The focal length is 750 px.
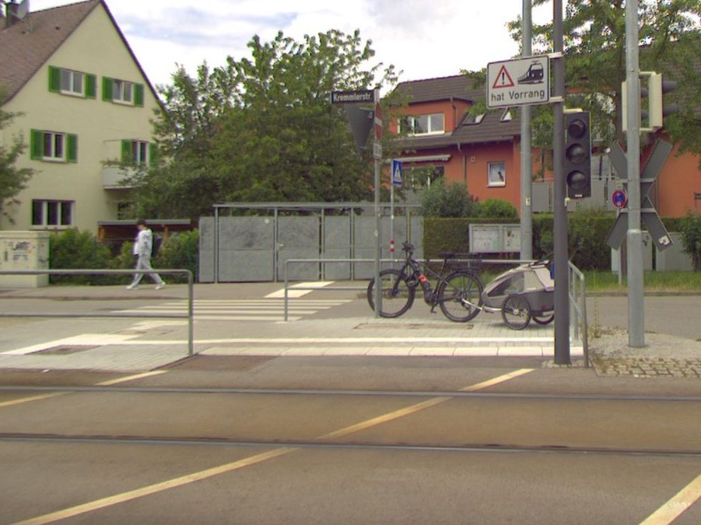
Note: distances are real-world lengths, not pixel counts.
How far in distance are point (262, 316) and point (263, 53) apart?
537 inches

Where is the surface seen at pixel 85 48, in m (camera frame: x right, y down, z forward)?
(-11.96, -9.44, 35.40)

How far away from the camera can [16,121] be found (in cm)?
3291

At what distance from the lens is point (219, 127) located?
27778 mm

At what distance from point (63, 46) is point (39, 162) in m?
5.17

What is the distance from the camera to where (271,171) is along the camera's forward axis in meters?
25.4

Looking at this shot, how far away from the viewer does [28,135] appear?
33318 mm

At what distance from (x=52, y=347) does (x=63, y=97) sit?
2767cm

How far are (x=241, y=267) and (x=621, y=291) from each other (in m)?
10.7

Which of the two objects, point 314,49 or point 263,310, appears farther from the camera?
point 314,49

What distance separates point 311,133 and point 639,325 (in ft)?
65.1

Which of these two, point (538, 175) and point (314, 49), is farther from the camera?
point (538, 175)

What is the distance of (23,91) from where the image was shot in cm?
3306

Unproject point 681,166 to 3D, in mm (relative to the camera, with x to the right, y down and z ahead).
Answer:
(13312, -3658, 28662)

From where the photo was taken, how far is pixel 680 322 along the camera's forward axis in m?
10.7

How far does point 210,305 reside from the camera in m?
15.7

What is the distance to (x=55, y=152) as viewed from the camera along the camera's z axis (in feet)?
120

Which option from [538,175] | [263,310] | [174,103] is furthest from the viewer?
[538,175]

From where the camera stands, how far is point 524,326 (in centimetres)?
983

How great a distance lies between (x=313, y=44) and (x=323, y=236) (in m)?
9.10

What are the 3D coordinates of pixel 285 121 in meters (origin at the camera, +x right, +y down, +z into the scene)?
(-2.18, -4.65, 25.96)

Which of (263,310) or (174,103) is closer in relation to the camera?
(263,310)

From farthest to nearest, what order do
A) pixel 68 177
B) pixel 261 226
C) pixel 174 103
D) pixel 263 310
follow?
pixel 68 177, pixel 174 103, pixel 261 226, pixel 263 310
